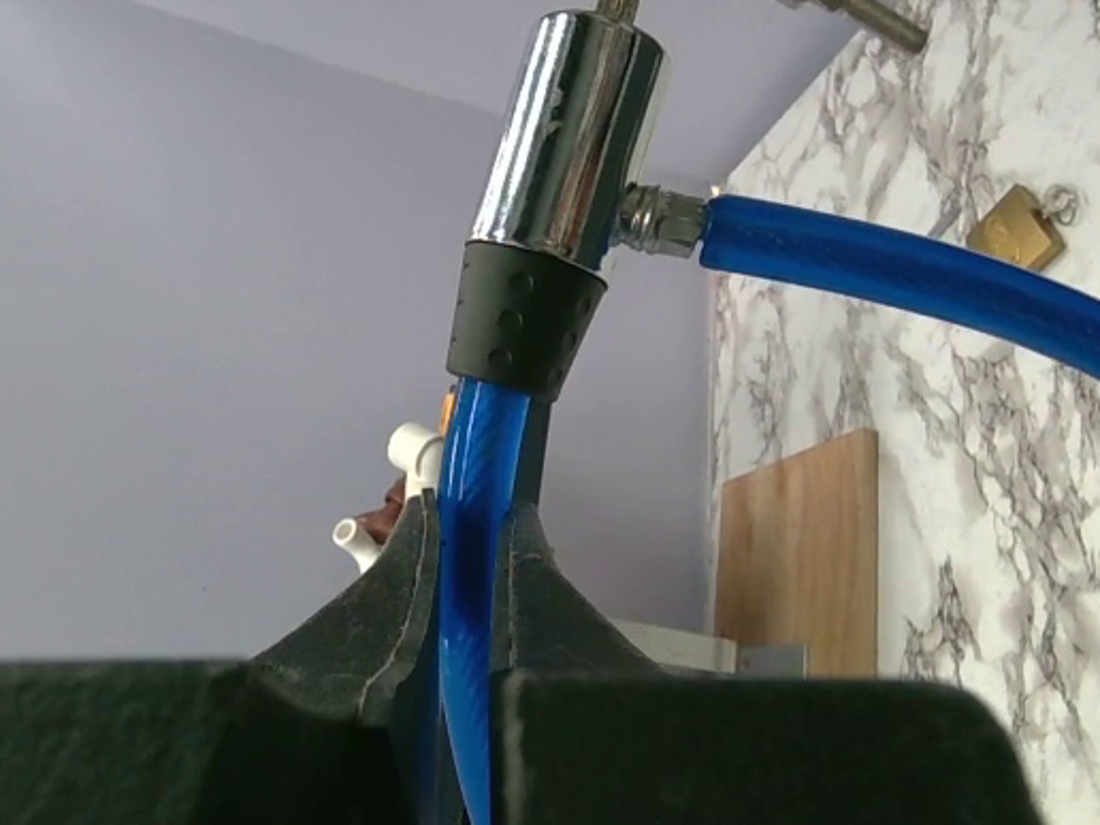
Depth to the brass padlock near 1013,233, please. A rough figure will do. 56 cm
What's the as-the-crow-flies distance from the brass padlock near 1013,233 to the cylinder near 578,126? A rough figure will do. 55 cm
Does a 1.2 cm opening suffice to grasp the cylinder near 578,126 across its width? nope
